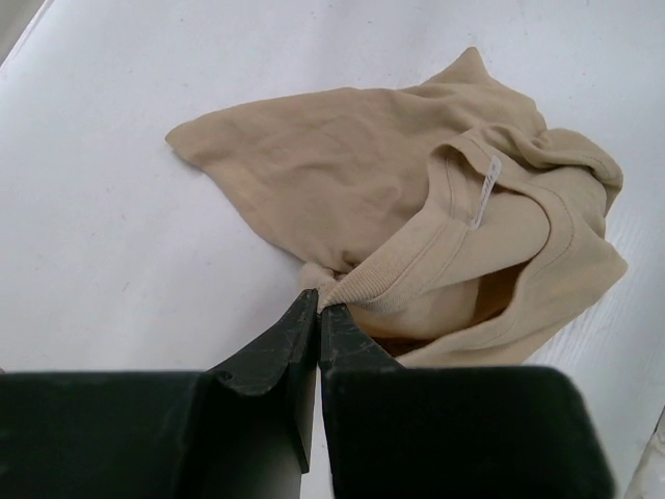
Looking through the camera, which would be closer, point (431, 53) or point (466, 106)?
point (466, 106)

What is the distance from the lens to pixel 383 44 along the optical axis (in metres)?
0.377

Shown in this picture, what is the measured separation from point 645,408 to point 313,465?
24.7 cm

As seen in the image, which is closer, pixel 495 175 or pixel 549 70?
pixel 495 175

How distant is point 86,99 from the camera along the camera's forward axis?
41.7cm

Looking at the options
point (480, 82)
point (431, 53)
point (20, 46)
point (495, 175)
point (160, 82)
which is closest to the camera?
point (495, 175)

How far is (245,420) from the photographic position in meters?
0.047

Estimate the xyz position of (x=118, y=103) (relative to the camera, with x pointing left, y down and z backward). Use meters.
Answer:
(0.220, -0.154, -0.410)

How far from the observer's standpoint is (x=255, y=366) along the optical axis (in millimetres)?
80

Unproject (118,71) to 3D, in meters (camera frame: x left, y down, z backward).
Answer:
(0.225, -0.191, -0.418)

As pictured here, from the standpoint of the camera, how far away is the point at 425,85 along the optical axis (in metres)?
0.332

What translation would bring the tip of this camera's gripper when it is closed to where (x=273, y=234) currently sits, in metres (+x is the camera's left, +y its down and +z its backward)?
(0.047, -0.034, -0.201)

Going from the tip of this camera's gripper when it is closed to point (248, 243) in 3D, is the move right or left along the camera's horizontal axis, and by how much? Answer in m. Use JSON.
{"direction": "left", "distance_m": 0.071}

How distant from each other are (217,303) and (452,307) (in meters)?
0.206

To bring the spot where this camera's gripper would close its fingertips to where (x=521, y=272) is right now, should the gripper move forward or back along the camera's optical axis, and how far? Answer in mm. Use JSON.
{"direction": "forward", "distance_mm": 90}

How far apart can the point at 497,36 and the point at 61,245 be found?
45.0 centimetres

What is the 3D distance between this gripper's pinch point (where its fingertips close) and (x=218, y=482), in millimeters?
107

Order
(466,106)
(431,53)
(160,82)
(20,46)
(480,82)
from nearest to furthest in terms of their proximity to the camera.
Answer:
(466,106)
(480,82)
(431,53)
(160,82)
(20,46)

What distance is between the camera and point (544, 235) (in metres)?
0.233

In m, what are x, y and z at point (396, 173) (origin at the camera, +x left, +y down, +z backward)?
(-0.048, -0.065, -0.321)

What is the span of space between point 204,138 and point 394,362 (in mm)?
337

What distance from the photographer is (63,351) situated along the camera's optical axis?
36.6cm

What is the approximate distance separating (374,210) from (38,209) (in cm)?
33.6

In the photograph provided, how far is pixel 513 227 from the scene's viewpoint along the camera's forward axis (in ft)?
0.729

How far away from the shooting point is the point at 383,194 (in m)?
0.319

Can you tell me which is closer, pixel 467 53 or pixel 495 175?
pixel 495 175

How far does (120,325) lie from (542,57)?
44.3cm
